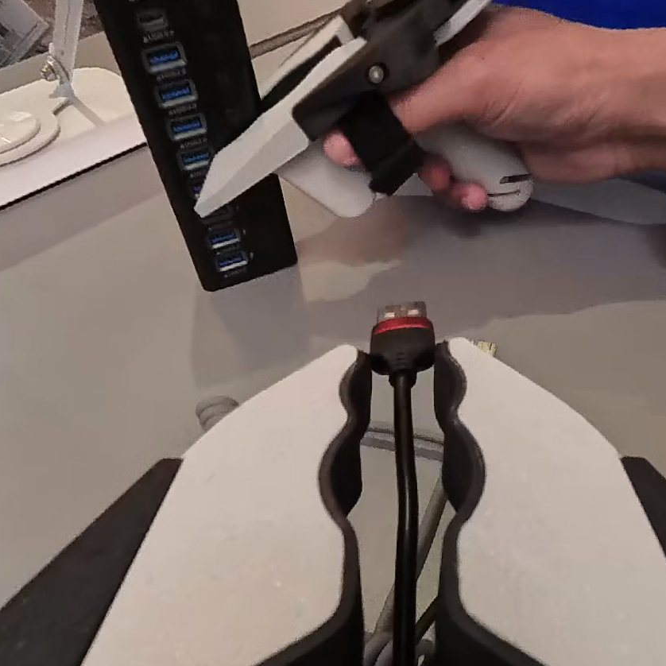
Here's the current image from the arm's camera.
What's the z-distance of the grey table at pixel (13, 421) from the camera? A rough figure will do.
11 inches
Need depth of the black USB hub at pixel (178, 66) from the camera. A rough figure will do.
11 inches
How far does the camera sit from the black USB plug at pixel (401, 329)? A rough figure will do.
6 inches
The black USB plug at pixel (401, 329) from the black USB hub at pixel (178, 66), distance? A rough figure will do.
7 inches
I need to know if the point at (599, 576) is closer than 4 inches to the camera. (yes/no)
yes
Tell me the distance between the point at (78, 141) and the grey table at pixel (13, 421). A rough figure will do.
10 inches
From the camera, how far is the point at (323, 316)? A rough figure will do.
12 inches
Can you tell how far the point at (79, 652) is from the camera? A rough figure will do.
3 inches
